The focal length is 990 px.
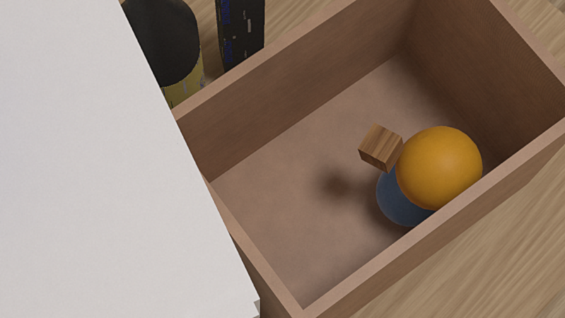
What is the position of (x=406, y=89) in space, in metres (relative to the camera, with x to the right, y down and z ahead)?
(0.129, -0.073, 1.030)

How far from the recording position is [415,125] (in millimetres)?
1018

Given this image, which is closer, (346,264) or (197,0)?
(346,264)

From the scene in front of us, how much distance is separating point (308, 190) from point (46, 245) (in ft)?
1.754

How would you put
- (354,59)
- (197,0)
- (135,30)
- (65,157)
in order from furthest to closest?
(197,0)
(354,59)
(135,30)
(65,157)

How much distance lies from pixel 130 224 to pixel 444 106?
60.1 cm

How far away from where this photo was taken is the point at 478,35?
0.877 metres

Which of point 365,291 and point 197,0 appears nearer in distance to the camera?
point 365,291

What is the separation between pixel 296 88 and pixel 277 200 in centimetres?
13.1

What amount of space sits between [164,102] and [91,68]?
0.042 meters

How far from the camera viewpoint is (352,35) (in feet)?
2.930

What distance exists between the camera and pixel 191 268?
0.476 meters

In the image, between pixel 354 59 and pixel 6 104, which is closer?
pixel 6 104

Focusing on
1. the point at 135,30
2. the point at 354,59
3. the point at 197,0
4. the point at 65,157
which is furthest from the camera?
the point at 197,0

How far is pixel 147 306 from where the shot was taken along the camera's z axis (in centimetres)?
47.0

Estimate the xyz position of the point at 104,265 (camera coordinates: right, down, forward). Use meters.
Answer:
(-0.086, 0.051, 0.476)

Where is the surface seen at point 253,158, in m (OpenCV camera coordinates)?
(-0.029, -0.001, 1.003)

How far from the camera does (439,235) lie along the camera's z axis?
83.7 cm

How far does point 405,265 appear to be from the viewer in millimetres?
877

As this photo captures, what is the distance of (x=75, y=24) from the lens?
51.4cm

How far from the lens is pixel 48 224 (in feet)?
1.578

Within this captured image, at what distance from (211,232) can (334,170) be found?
20.76 inches

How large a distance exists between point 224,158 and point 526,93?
0.289 meters
